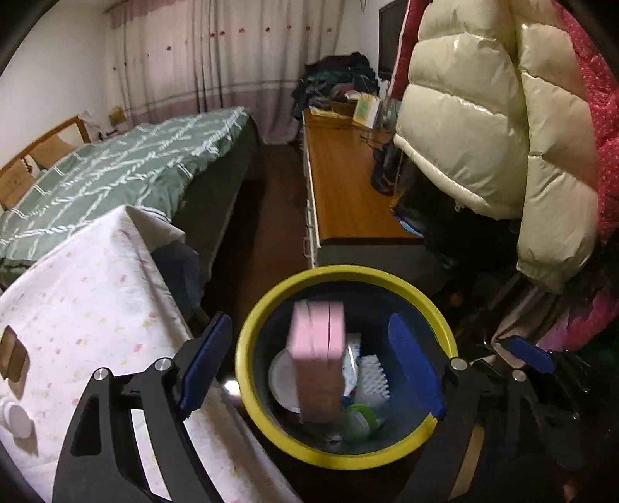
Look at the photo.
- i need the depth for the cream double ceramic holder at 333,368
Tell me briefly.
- I don't see the cream double ceramic holder anywhere in the frame.
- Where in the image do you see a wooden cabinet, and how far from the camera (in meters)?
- 341,181, 0.742 m
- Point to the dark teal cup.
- I can't see the dark teal cup here.
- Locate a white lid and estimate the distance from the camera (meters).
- 282,380, 0.268 m
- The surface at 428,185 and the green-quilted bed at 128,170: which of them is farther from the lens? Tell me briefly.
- The green-quilted bed at 128,170.
